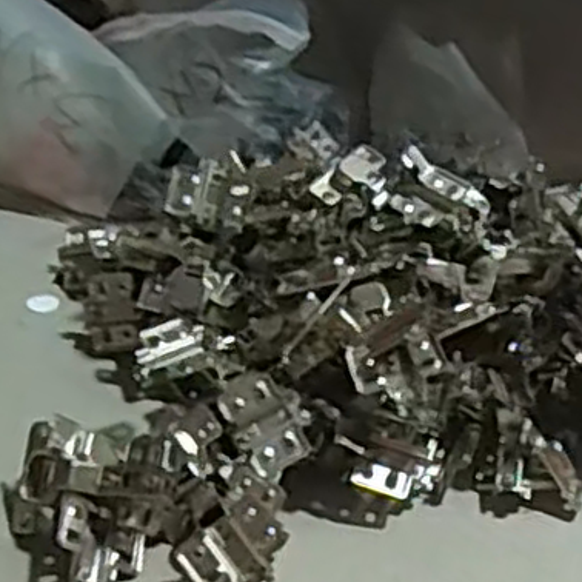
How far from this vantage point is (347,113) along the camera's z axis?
842 mm

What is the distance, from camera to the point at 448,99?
0.832 metres

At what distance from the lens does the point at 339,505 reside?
1.930 ft

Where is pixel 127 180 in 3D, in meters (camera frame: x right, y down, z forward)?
(-0.128, -0.085, 0.847)

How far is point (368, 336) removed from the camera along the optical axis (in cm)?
57.6

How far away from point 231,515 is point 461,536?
13.2cm

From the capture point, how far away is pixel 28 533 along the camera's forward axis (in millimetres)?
552

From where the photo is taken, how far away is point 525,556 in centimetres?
55.8

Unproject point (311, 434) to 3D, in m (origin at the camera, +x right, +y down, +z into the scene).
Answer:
(0.012, 0.082, 0.588)

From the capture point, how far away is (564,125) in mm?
837

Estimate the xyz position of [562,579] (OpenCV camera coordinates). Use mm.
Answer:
(146, 155, 544)

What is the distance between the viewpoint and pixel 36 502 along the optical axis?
56.2 centimetres

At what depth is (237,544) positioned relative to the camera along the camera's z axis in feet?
1.715

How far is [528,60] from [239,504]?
459mm

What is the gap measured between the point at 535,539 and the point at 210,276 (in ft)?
0.821
